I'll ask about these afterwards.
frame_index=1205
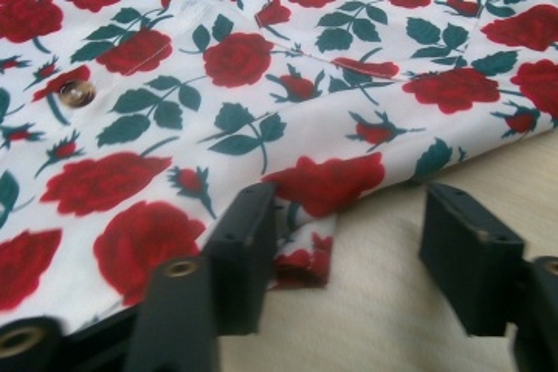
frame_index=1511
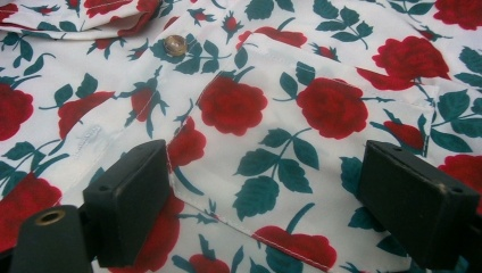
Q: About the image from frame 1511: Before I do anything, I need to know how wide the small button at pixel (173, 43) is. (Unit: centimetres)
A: 1.2 cm
